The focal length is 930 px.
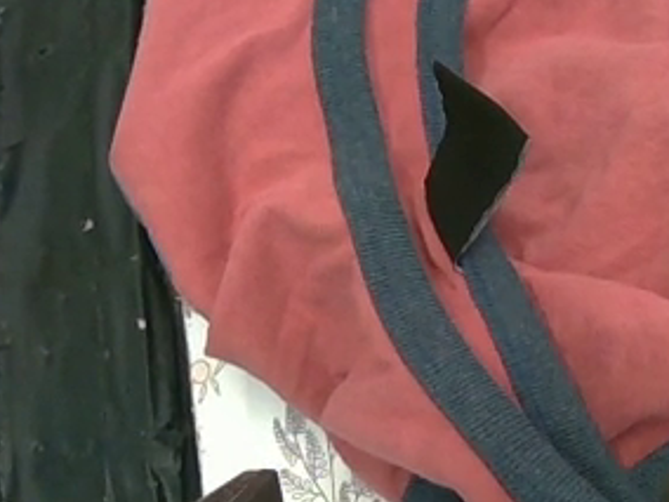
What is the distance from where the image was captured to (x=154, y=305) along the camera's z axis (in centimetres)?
36.3

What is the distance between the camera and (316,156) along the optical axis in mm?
270

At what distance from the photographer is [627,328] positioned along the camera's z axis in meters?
0.22

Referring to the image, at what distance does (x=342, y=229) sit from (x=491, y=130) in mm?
48

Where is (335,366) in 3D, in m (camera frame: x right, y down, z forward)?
(0.001, 0.032, 0.258)

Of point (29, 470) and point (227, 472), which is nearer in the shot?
point (227, 472)

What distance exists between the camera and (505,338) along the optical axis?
22.6cm

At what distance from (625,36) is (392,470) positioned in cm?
14.6

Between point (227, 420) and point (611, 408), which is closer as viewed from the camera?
point (611, 408)

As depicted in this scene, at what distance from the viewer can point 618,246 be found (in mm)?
237

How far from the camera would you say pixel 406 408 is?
21.8 cm

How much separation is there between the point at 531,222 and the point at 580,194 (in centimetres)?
1.6

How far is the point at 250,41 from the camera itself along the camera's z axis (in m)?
0.28

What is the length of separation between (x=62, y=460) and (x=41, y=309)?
62 mm

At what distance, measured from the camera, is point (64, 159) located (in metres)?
0.40

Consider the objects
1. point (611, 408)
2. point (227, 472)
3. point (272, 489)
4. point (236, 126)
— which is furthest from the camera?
point (227, 472)

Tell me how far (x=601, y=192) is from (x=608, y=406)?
0.195 ft

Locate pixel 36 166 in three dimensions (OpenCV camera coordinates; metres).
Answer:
(-0.119, -0.033, 0.405)

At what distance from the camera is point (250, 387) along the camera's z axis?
0.33m

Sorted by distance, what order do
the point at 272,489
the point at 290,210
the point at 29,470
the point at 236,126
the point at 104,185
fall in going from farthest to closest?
the point at 104,185, the point at 29,470, the point at 236,126, the point at 290,210, the point at 272,489

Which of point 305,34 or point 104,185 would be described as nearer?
point 305,34

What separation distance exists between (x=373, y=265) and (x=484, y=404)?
48mm

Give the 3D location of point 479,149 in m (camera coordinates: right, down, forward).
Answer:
(0.036, -0.025, 0.232)
